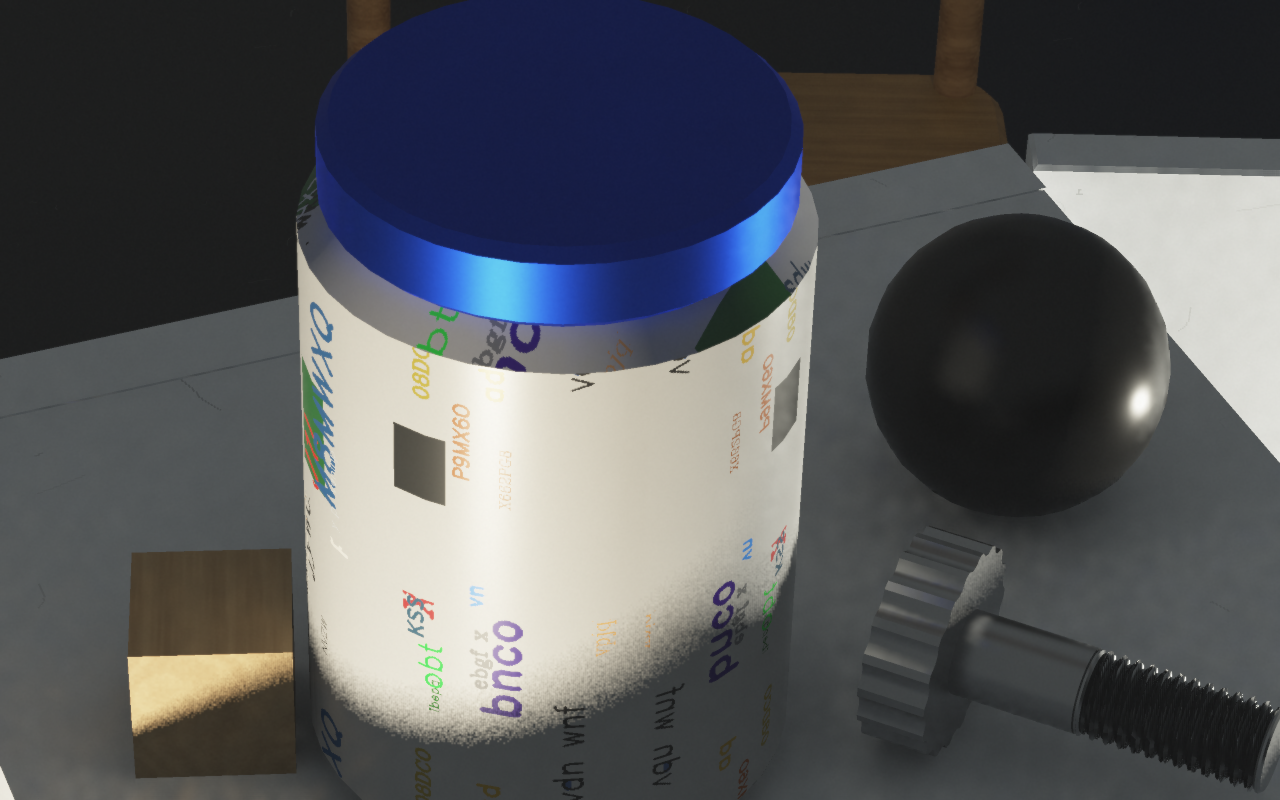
Measured from the camera, is the jar seen at <553, 405> farther than the ball seen at <1018, 365>?
a. No b. Yes
a
Measured from the camera, is pixel <223, 269> farther than pixel <612, 742>?
a. No b. Yes
b
Measured from the camera, is pixel <669, 530> farther than pixel <304, 611>?
a. Yes b. No
b
How far off is the bolt seen at <1035, 674> from whoever took this picture?
a. 68cm b. 138cm
a
Taking 140cm as the threshold, is the cube seen at <212, 663> beyond it from the camera?
a. Yes b. No
b
What is the distance between the camera and pixel <693, 110>?
a. 63cm b. 128cm c. 259cm
a
Quick one: depth of pixel <771, 146>?
a. 30cm b. 62cm
b
